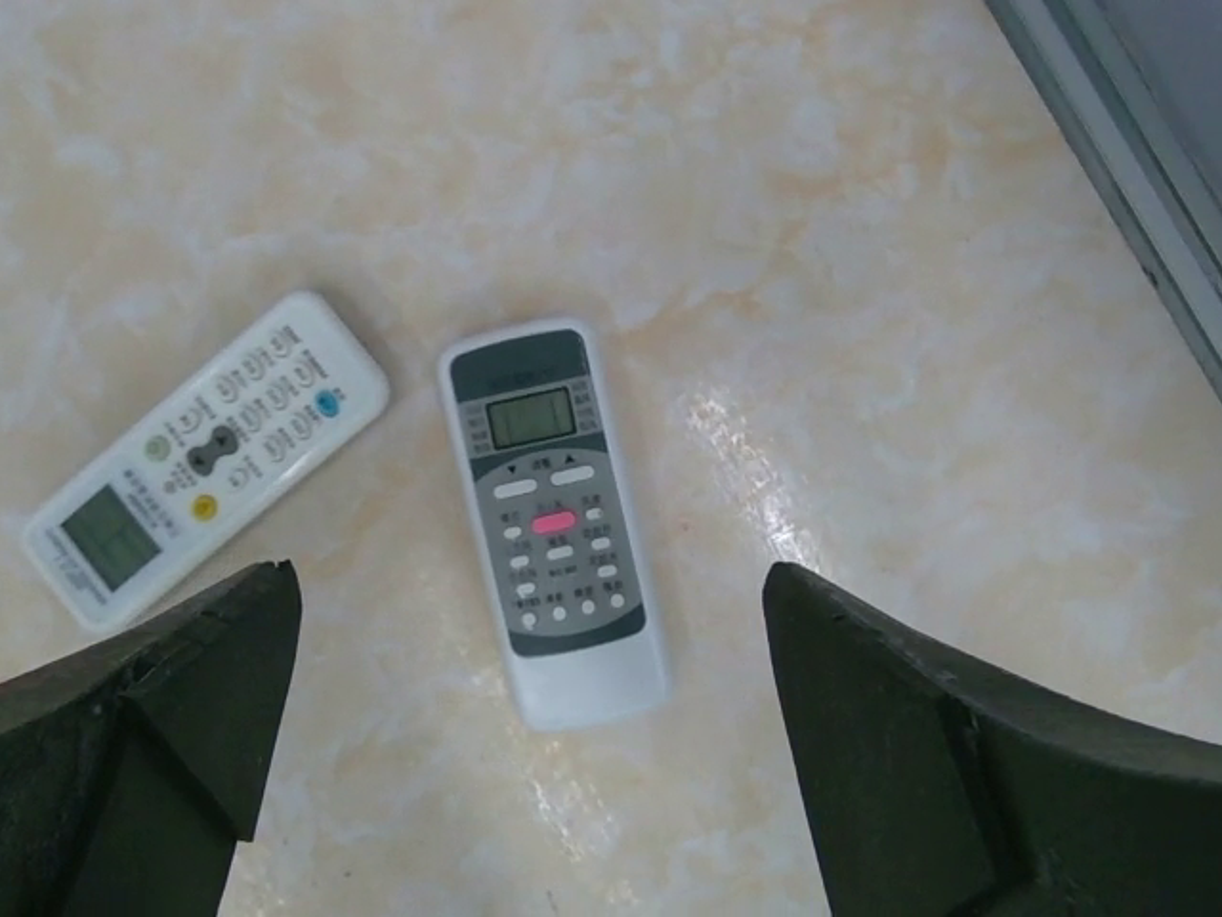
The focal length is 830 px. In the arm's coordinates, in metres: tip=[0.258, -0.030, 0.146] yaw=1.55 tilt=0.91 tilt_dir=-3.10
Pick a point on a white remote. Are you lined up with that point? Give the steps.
White remote: pixel (285, 396)
Spot straight below the gripper: (559, 541)
Error right in the picture ~ -0.088 m
Error up in the picture ~ 0.046 m
Picture right, in the arm's axes = (cos(yaw), sin(yaw)) = (cos(1.55), sin(1.55)) = (0.021, 1.000)
Picture up, in the arm's axes = (-sin(yaw), cos(yaw)) = (-1.000, 0.021)
Move = error right * picture right + error up * picture up = -0.088 * (0.021, 1.000) + 0.046 * (-1.000, 0.021) = (-0.048, -0.087) m
Target = tip + move = (0.258, -0.030) + (-0.048, -0.087) = (0.210, -0.117) m
Distance to move = sqrt((-0.048)**2 + (-0.087)**2) = 0.099 m
Lined up (within 0.02 m)? 0.099 >= 0.02, so no
